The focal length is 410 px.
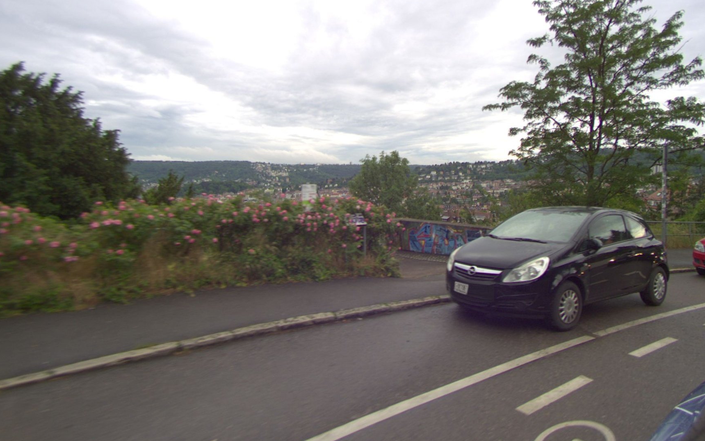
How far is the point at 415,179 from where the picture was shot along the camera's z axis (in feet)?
89.9

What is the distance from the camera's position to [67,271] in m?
5.42

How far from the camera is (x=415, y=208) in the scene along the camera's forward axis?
26127 mm

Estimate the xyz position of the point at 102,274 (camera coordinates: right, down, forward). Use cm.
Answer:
(-334, 69, 553)

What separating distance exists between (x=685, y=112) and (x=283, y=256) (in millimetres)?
13917

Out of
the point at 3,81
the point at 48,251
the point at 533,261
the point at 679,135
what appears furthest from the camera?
the point at 679,135

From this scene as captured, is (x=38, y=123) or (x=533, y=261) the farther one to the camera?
(x=38, y=123)

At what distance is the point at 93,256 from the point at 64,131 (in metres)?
7.19

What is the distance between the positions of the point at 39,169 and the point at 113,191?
2.68 metres

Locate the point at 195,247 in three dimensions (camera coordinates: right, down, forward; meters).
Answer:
(-2.44, 0.40, 6.41)

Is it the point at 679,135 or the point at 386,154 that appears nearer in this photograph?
the point at 679,135

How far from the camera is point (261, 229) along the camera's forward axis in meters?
7.42

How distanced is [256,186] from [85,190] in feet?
23.4

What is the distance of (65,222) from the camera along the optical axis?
19.7 feet

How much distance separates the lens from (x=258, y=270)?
21.7ft

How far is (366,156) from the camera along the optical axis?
27432 millimetres

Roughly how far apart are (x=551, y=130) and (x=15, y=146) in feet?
65.3

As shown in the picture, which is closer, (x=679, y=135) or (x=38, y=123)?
(x=38, y=123)

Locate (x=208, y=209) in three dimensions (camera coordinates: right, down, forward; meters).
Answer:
(-2.30, -0.18, 6.57)

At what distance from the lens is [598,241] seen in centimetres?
515

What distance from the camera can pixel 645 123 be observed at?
43.7 feet

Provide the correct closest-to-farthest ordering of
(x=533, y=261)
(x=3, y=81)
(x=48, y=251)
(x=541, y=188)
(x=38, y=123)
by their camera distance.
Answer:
(x=533, y=261) → (x=48, y=251) → (x=3, y=81) → (x=38, y=123) → (x=541, y=188)

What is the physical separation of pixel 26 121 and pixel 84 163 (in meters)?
1.74
